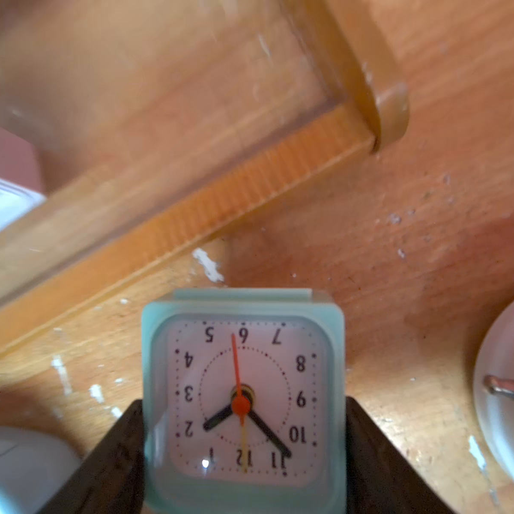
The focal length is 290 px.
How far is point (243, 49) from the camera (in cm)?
14.8
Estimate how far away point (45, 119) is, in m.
0.172
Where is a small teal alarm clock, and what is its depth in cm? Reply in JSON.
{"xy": [239, 461], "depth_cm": 7.8}
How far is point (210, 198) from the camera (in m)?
0.127
